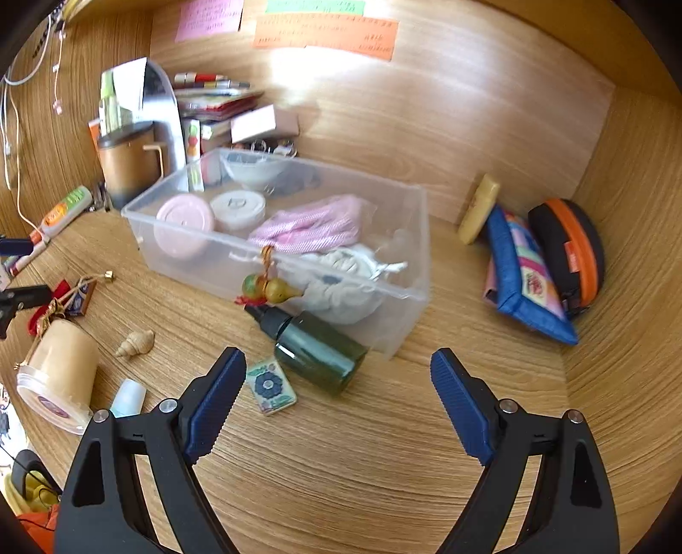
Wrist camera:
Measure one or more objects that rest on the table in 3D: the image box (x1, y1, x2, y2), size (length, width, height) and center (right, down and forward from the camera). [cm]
seashell: [115, 330, 155, 358], [4.0, 1.6, 1.5], [-16.3, 5.5, 15.8] cm

